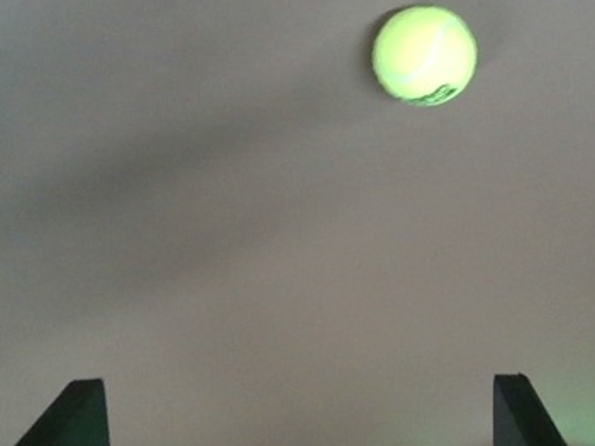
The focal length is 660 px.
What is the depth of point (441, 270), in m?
0.57
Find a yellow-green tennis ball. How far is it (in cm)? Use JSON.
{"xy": [426, 48], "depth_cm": 42.7}
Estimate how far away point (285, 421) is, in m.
0.63
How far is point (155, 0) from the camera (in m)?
0.45
